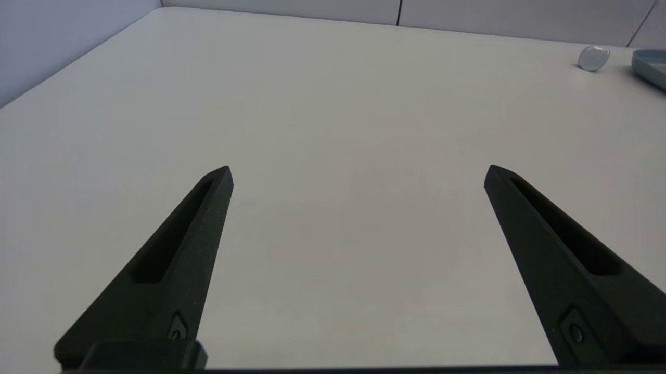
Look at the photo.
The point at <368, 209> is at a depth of 25.0 centimetres.
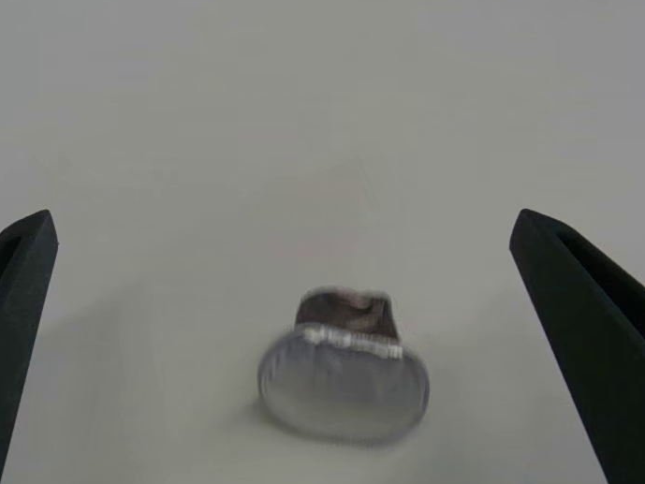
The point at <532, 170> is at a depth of 18.9 centimetres.
